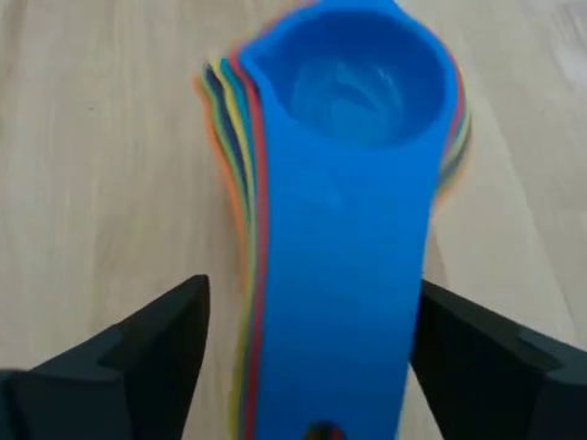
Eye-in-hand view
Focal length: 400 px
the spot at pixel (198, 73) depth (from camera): 8 inches.
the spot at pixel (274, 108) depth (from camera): 4 inches.
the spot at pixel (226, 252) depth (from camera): 6 inches.
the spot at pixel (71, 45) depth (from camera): 7 inches.
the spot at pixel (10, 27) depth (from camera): 7 inches.
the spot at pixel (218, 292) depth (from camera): 6 inches.
